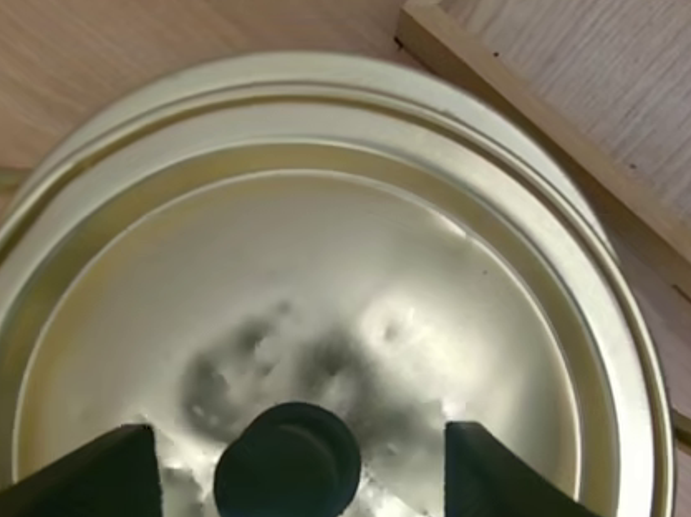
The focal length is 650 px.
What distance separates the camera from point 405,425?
0.145 meters

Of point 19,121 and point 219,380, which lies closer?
point 219,380

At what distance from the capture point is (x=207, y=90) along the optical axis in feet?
0.493

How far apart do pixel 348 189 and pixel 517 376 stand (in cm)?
5.9

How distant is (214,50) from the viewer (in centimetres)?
22.6

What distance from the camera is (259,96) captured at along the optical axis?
0.498 feet

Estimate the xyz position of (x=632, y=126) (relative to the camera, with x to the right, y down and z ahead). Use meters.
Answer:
(0.096, -0.044, 0.214)

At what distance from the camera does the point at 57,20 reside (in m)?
0.227

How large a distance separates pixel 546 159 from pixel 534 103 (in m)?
0.058

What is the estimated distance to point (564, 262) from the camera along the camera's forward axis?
0.150m

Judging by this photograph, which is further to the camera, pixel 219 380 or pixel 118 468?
pixel 219 380

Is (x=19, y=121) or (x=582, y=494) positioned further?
(x=19, y=121)

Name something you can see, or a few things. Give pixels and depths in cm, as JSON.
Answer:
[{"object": "black knob", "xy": [289, 476], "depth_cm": 11.4}, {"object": "lid", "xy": [325, 279], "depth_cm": 14.7}]

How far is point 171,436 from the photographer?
147 mm

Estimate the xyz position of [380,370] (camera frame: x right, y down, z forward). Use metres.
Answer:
(0.008, 0.026, 0.145)

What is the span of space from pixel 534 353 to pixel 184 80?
10.2 cm

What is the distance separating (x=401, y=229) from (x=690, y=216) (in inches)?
4.75

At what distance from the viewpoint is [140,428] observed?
0.384ft
